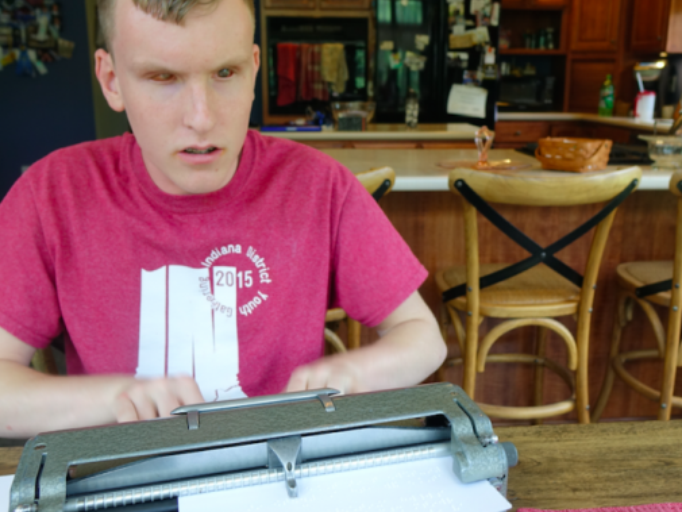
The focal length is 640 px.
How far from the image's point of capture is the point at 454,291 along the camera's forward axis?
173cm

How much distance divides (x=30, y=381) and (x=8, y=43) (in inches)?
205

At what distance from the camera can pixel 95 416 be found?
68 cm

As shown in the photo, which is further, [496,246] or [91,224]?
[496,246]

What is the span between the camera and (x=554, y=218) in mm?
1998

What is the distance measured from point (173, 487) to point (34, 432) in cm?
40

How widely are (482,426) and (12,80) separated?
5663 millimetres

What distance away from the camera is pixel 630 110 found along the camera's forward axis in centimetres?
518

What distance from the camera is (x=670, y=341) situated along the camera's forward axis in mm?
1770

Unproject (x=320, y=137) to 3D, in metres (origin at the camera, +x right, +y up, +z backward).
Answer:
(-0.11, 0.66, -3.52)

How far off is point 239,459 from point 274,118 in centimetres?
503

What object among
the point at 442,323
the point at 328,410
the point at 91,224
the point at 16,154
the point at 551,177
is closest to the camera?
the point at 328,410

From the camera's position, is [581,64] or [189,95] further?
[581,64]

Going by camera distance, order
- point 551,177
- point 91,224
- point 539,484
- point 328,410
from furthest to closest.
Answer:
point 551,177
point 91,224
point 539,484
point 328,410

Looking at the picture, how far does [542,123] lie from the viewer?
17.9ft

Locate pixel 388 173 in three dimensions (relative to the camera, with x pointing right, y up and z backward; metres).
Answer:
(0.12, 0.21, -1.59)

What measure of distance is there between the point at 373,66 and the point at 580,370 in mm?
3934

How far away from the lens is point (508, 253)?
2.02 m

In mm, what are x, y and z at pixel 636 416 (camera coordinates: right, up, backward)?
(1054, -572, -2215)

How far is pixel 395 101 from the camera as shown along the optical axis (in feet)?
16.8

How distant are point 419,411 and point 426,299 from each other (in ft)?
5.28

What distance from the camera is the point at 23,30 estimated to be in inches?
200
